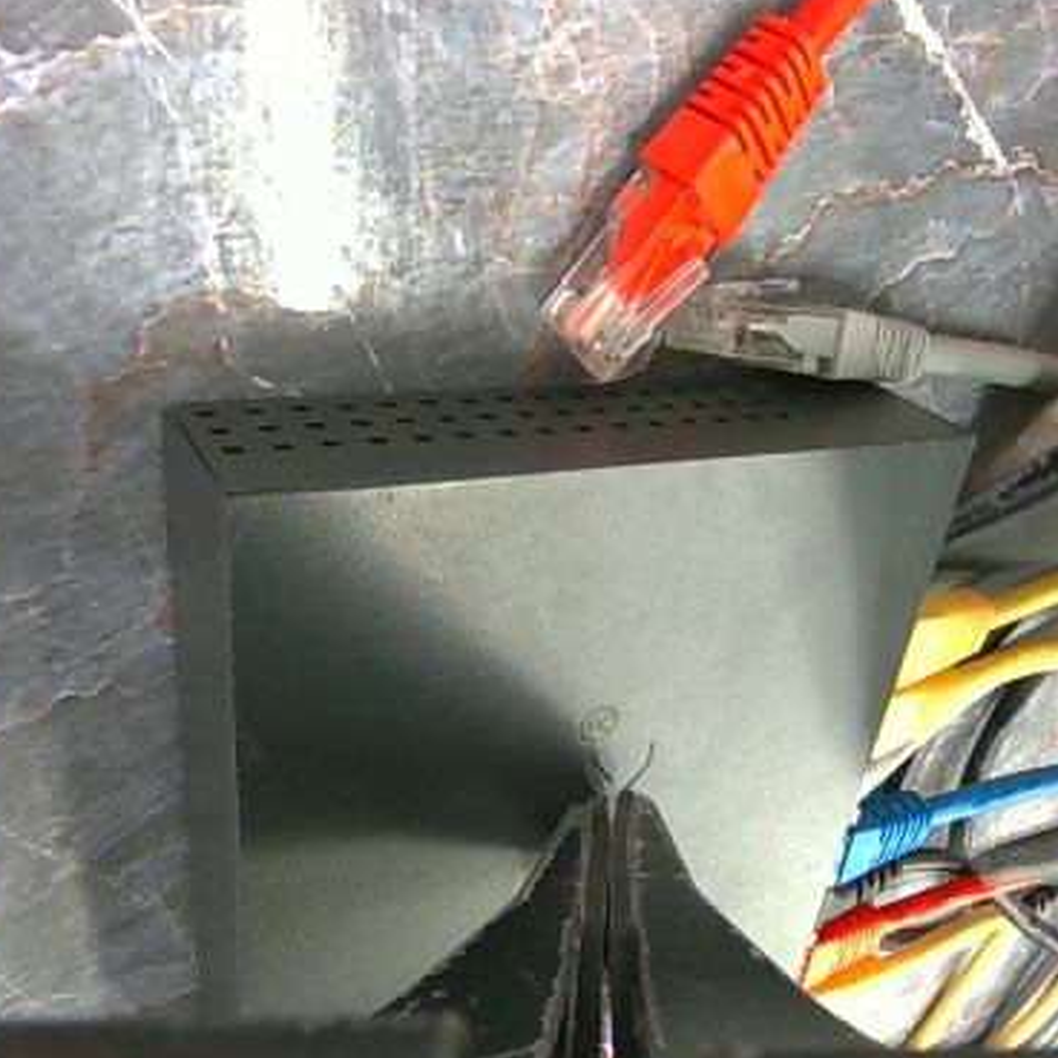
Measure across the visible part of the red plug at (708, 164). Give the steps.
Actual size ≈ 1.3 cm
Endpoints: (658, 132), (758, 196)
Size in the image = √((758 - 658)² + (196 - 132)²) = 119 px
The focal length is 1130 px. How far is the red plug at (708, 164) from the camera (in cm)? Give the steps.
Depth = focal length · actual size / size in the image = 1130 · 1.3 / 119 = 12.3 cm
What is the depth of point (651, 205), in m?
0.129
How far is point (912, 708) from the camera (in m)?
0.195
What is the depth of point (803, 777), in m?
0.171
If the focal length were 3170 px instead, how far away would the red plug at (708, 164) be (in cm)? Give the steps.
Depth = focal length · actual size / size in the image = 3170 · 1.3 / 119 = 34.6 cm
